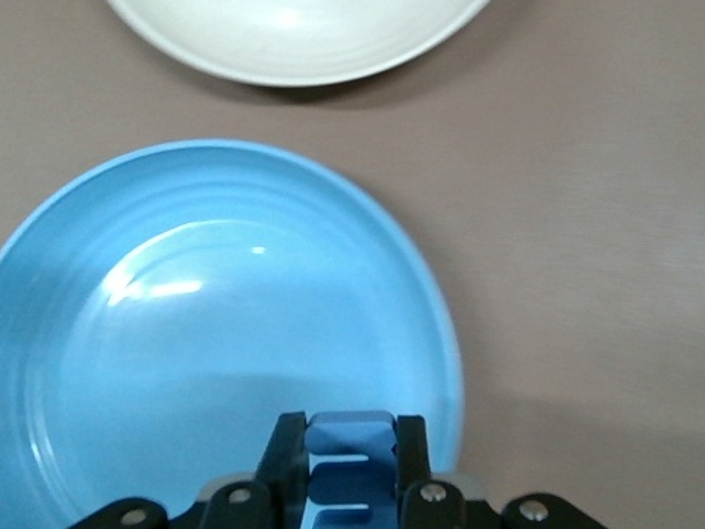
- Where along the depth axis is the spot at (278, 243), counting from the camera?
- 25.0 cm
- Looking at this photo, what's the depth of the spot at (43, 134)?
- 27.4 cm
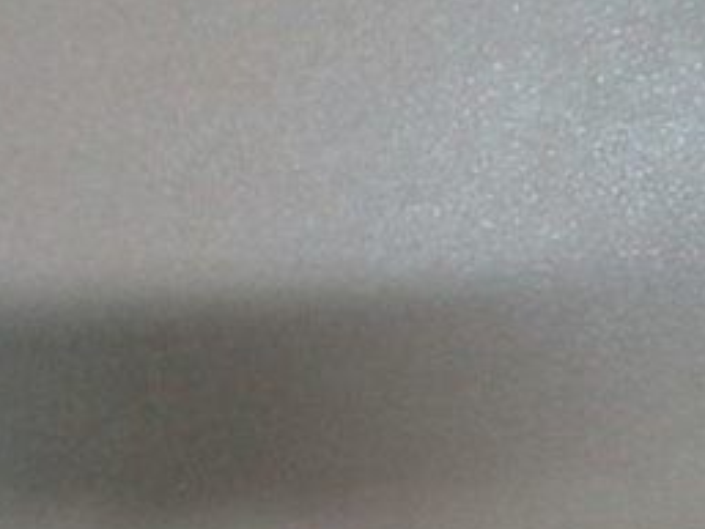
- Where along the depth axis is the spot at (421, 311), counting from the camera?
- 14.6 cm
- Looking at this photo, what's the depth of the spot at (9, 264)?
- 14.7 cm
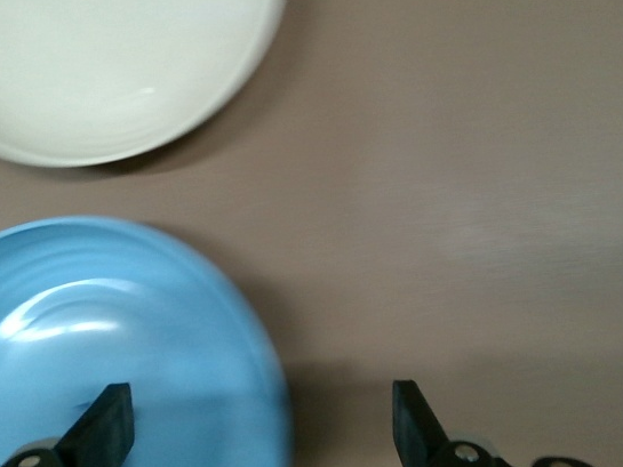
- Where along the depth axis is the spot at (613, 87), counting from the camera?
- 22.2 cm
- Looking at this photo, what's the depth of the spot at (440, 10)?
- 22.7 cm
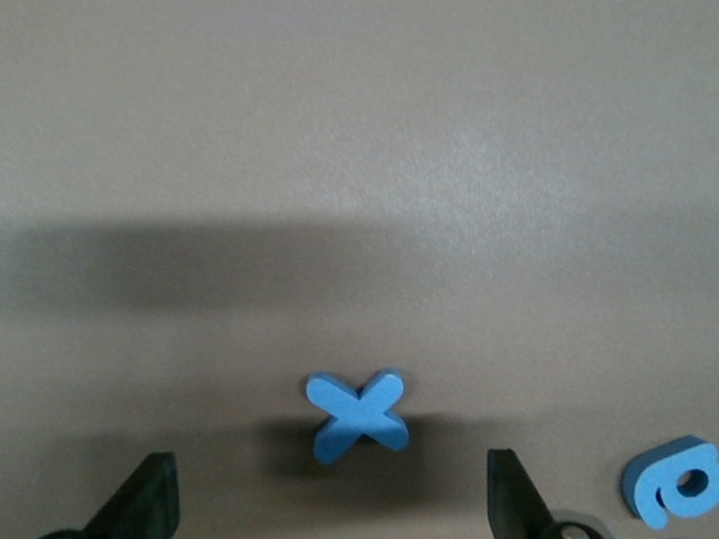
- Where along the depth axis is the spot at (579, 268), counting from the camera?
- 17.8 cm
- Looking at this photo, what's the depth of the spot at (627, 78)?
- 17.4 cm
